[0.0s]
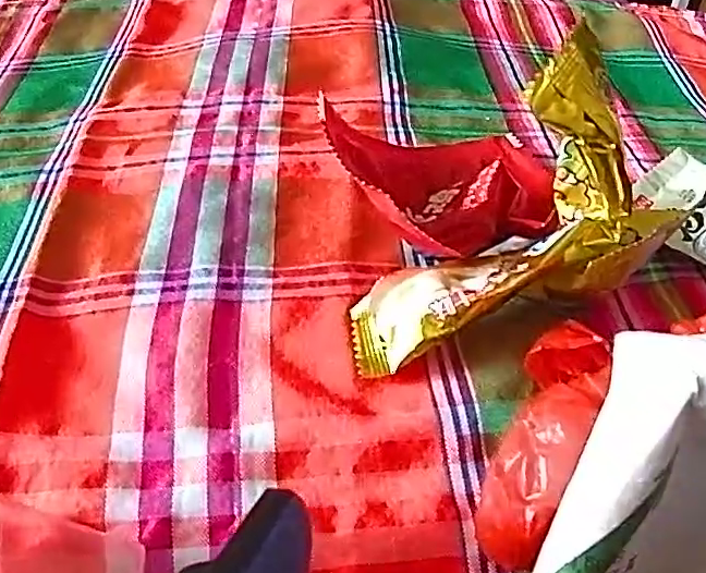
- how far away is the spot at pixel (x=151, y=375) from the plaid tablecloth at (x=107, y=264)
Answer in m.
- Around 0.048 metres, point to point.
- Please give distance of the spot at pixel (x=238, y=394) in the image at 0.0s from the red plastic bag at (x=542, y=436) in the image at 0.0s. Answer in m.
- Estimated: 0.080 metres.
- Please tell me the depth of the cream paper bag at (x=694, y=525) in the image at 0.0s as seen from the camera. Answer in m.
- Estimated at 0.101 metres.
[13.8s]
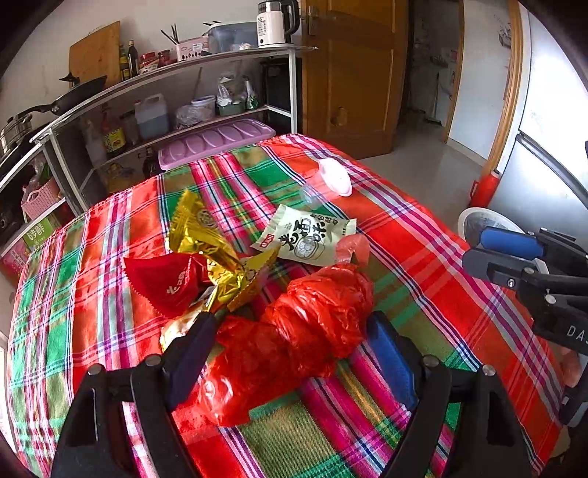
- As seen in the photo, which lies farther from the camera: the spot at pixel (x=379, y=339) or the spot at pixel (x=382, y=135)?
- The more distant is the spot at pixel (x=382, y=135).
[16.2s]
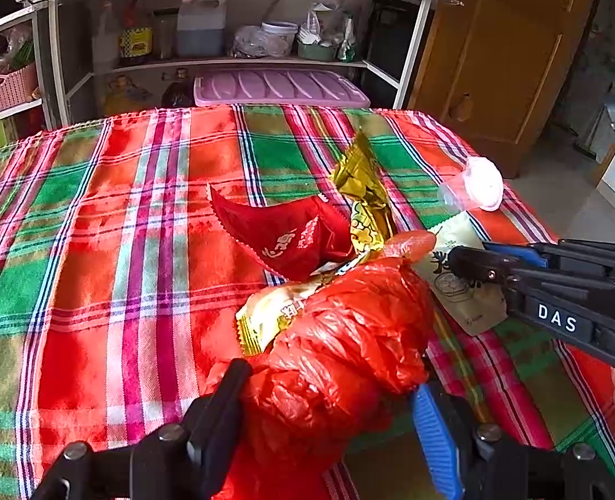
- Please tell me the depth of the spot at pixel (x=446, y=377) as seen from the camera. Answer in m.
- I'd say 0.147 metres.
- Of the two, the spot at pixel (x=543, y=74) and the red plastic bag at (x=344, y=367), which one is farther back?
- the spot at pixel (x=543, y=74)
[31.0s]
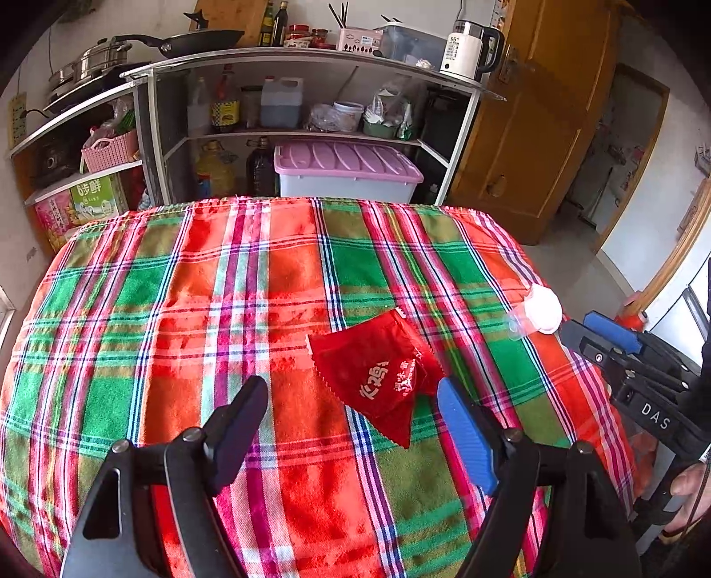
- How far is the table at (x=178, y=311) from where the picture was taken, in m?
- The depth is 0.164 metres.
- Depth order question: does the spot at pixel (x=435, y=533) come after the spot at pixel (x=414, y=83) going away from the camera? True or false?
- False.
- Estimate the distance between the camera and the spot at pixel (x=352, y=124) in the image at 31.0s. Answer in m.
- I'd say 0.906 metres.
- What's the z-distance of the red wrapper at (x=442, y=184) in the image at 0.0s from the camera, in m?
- Somewhere near 0.227 metres.
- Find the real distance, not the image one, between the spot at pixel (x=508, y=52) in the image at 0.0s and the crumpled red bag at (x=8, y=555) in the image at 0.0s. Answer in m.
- Around 0.300 metres.
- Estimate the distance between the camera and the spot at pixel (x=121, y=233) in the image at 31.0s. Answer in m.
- It's about 0.202 metres away.
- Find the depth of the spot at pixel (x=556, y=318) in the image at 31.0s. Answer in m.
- 0.180 metres.
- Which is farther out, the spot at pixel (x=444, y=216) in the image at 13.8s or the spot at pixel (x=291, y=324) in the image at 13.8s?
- The more distant is the spot at pixel (x=444, y=216) in the image at 13.8s.
